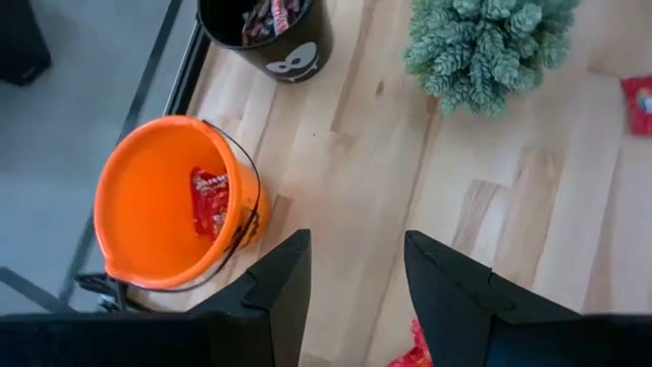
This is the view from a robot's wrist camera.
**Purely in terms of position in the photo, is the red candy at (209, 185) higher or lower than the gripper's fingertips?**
Higher.

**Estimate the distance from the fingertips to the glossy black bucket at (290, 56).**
About 32.0 cm.

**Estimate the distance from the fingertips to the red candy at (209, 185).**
About 33.1 cm.

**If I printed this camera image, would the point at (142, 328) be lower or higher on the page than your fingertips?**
Lower.

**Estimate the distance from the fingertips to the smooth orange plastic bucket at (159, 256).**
About 31.7 cm.

